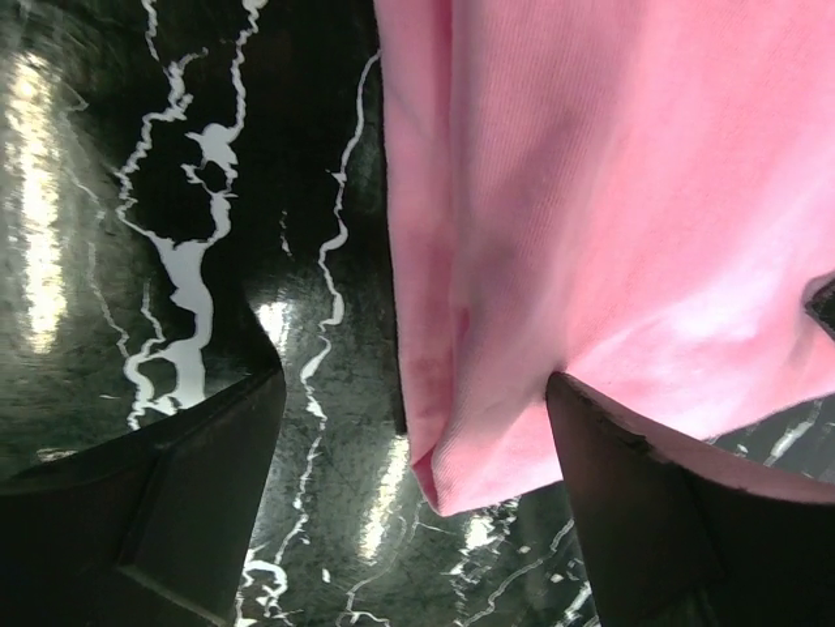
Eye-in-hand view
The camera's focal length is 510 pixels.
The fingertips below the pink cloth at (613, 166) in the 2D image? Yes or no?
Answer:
Yes.
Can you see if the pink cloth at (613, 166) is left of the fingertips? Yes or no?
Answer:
No.
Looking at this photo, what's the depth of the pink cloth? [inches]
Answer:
Relative to the camera, the pink cloth sits at a depth of 4.5 in.
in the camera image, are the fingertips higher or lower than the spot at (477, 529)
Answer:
The fingertips are higher in the camera image.
